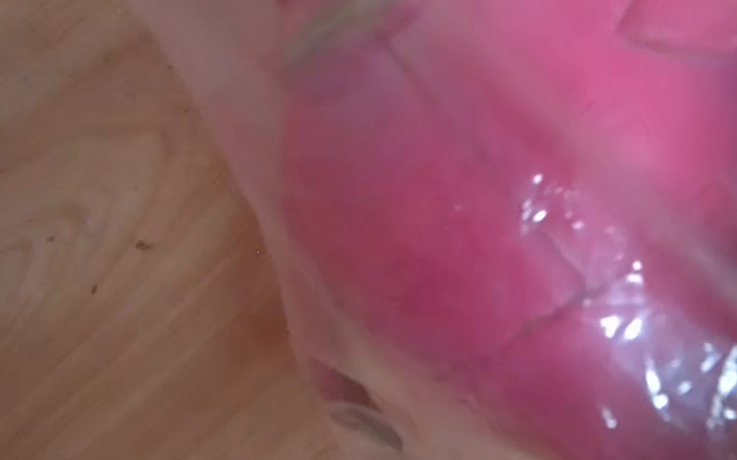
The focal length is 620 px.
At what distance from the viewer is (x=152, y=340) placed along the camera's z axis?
214 millimetres

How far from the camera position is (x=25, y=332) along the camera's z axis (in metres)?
0.224

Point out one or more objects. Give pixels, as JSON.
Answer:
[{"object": "fruit", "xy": [508, 170]}]

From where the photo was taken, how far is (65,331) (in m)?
0.221

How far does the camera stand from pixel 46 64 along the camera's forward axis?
0.756ft

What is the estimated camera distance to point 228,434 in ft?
0.675

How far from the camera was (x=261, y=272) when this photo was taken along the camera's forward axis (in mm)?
207

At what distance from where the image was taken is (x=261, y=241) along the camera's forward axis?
0.208m

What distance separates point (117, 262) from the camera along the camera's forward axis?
219 millimetres

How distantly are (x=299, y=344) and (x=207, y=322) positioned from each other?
1.10 inches

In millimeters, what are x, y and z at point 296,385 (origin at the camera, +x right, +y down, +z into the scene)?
(-18, 42, 202)

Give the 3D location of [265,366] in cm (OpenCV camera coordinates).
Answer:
(-2.6, 3.7, 20.5)
